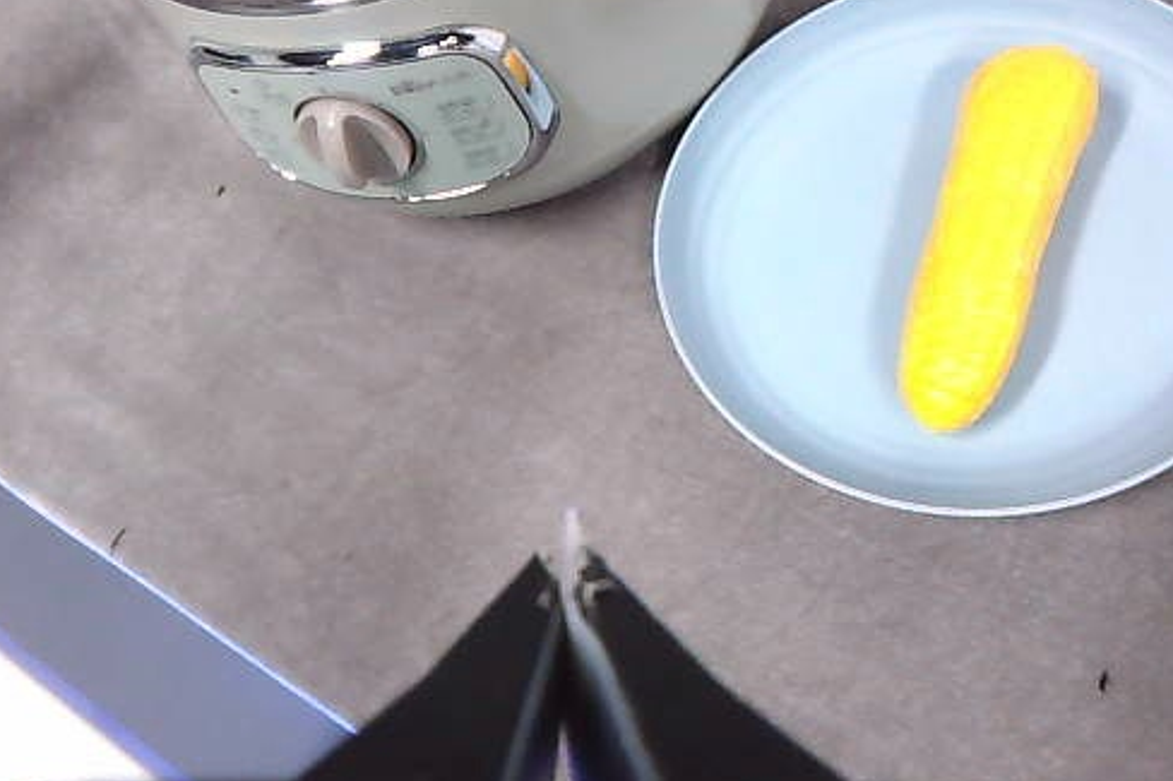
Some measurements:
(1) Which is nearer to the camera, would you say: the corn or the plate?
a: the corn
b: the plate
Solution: a
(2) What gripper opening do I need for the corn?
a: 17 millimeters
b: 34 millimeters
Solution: b
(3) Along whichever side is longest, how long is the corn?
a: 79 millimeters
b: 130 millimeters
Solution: b
